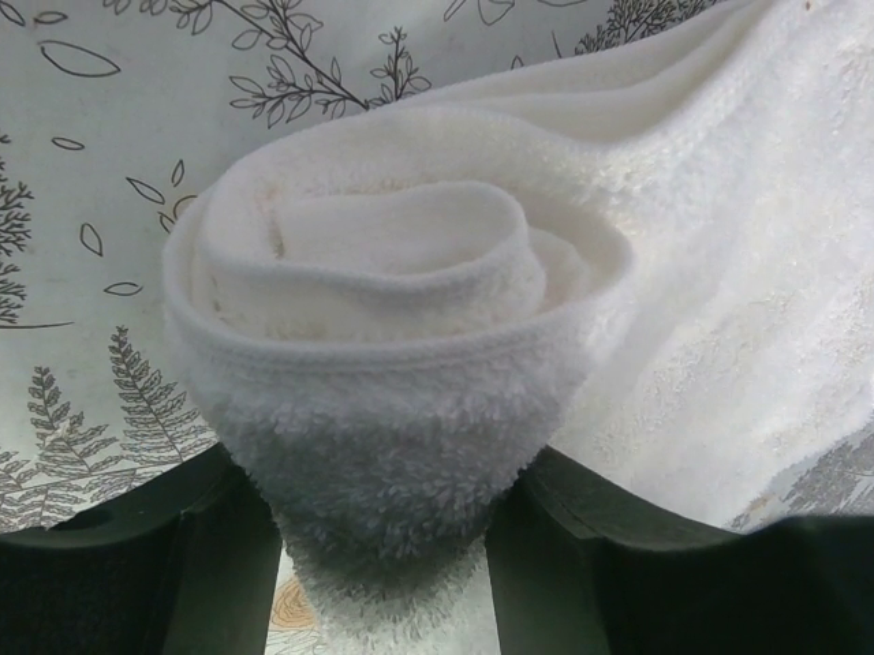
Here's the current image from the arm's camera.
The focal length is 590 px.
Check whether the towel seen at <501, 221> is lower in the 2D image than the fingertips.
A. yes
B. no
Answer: B. no
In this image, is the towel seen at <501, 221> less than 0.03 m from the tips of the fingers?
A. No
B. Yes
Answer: A. No
